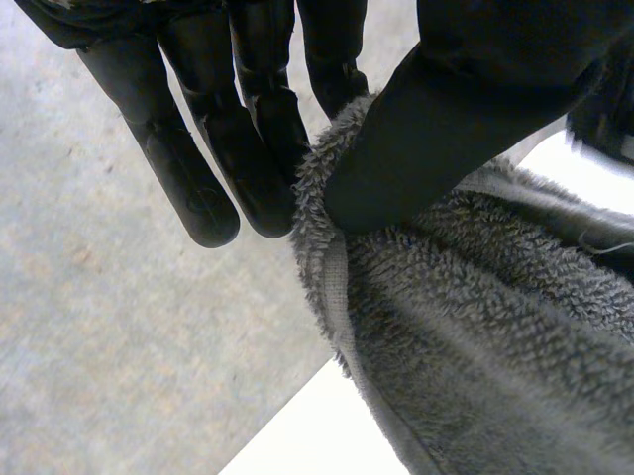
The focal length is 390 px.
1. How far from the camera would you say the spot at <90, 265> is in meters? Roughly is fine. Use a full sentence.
Measured from the camera, the spot at <90, 265> is 0.60m away.
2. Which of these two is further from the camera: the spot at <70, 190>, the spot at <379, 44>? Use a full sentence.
Of the spot at <70, 190> and the spot at <379, 44>, the one with the larger depth is the spot at <379, 44>.
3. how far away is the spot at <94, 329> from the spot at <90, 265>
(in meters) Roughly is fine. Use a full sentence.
The spot at <90, 265> and the spot at <94, 329> sit about 0.10m from each other.
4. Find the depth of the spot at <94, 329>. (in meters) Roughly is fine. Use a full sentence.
The spot at <94, 329> appears at a camera distance of 0.60m.
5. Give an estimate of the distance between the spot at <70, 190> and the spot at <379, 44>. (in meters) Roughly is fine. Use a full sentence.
The distance from the spot at <70, 190> to the spot at <379, 44> is 0.62m.
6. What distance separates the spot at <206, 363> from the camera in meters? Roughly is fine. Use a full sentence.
From the lens, the spot at <206, 363> is about 0.65m away.
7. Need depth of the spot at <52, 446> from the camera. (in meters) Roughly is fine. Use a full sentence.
In camera coordinates, the spot at <52, 446> has a depth of 0.57m.
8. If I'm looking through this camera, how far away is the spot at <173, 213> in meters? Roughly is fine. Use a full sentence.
In camera coordinates, the spot at <173, 213> has a depth of 0.64m.
